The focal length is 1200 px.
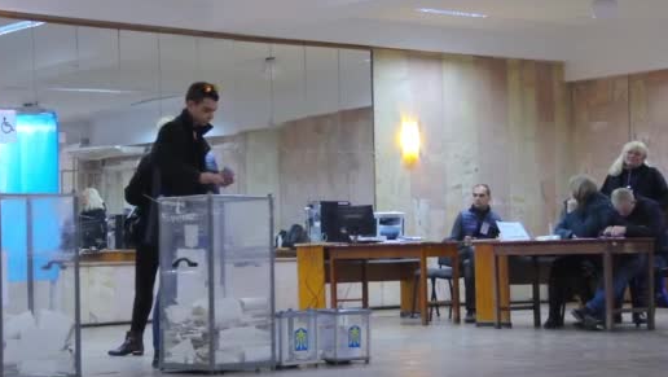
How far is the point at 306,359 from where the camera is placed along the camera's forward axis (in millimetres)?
7357

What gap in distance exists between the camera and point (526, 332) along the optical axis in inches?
405

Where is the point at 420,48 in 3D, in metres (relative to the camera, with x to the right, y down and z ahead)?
(1.07, -1.74, 14.98)

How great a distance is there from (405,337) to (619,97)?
7.07 metres

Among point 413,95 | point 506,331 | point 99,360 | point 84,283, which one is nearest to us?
point 99,360

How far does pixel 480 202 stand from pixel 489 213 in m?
0.16

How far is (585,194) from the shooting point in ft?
35.4

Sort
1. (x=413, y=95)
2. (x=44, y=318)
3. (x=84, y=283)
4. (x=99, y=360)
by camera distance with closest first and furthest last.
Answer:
(x=44, y=318) < (x=99, y=360) < (x=84, y=283) < (x=413, y=95)

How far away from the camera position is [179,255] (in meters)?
6.99

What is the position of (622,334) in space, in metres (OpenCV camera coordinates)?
(2.33, 1.18, 9.73)

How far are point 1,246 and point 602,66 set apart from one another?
1117 centimetres

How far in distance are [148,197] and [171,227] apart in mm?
497

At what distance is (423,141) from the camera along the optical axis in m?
15.0

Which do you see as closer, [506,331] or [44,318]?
[44,318]

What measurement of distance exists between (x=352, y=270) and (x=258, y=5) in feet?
9.63

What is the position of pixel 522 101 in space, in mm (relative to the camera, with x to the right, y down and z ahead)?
(2492, -1148, 15937)

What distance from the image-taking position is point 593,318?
1038 centimetres

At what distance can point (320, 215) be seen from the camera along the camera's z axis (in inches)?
488

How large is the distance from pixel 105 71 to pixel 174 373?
6323 millimetres

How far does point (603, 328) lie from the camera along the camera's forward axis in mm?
10399

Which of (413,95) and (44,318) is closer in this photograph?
(44,318)

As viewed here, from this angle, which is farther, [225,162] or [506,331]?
[225,162]

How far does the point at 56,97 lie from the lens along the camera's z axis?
1227cm
